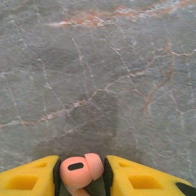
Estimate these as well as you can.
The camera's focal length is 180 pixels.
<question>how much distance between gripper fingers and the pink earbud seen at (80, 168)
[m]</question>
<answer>Roughly 0.007 m.</answer>
